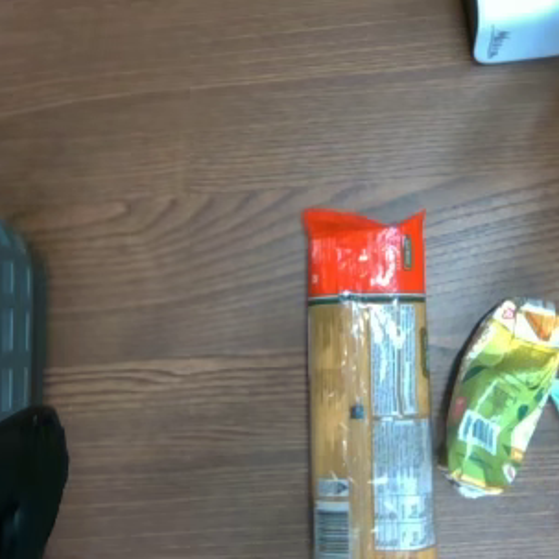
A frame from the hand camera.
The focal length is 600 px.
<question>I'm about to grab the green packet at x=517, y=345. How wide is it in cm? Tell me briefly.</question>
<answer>It measures about 5.9 cm.</answer>
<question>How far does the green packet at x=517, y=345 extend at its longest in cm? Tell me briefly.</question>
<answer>That's around 13.3 cm.</answer>
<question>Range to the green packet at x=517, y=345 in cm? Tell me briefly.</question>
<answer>40.7 cm, roughly.</answer>
